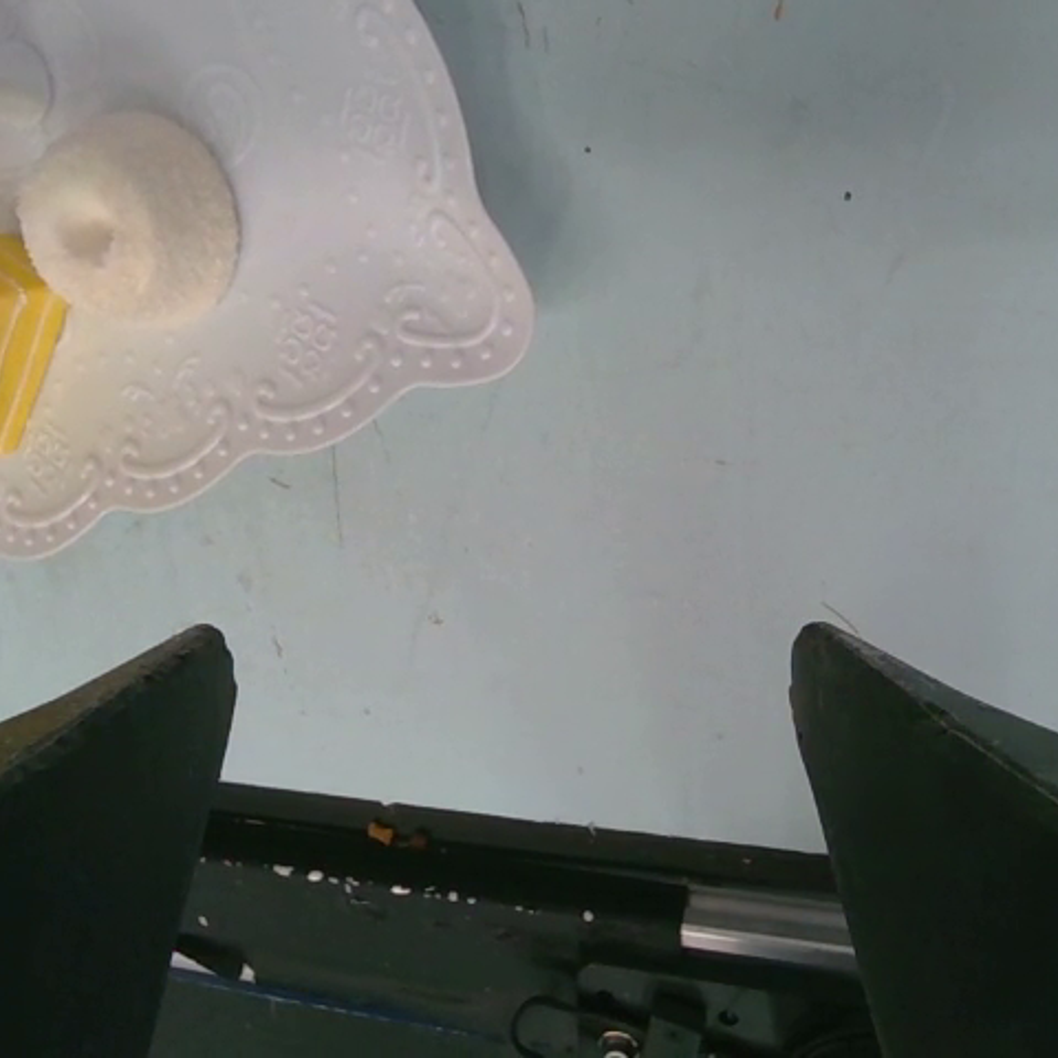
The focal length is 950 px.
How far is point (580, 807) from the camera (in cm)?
30.2
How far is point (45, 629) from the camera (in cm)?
34.0
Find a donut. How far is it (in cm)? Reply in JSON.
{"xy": [122, 203], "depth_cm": 24.0}
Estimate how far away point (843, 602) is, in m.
0.255
